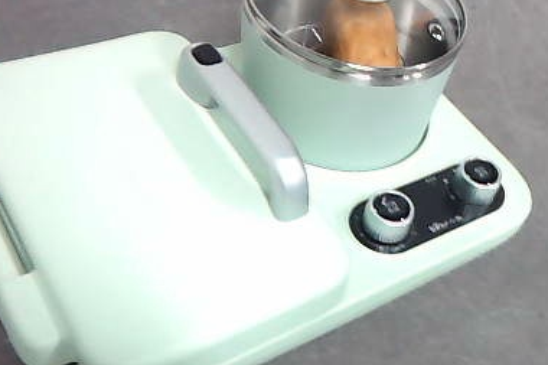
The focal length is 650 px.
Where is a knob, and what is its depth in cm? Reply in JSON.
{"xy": [388, 215], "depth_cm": 43.8}
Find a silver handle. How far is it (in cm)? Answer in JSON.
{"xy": [208, 78], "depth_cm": 41.1}
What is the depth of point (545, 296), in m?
0.518
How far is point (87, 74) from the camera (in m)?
0.447
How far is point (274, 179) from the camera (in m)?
0.384
